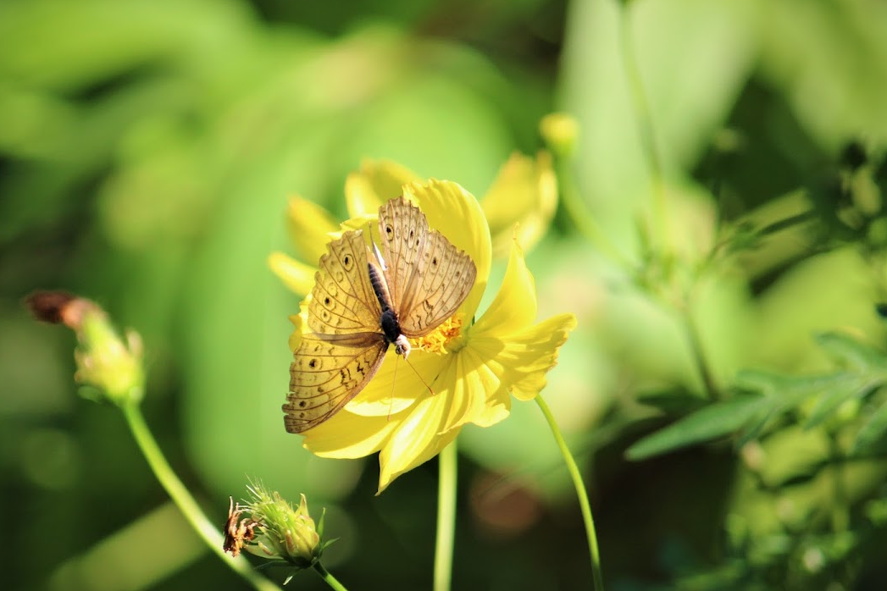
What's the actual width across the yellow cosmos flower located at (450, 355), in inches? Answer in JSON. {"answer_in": 2.2}
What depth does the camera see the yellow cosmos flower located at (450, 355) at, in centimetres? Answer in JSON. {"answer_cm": 32.0}
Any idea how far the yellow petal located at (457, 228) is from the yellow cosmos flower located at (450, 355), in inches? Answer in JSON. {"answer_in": 1.2}
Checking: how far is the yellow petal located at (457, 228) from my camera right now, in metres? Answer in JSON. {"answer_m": 0.304}
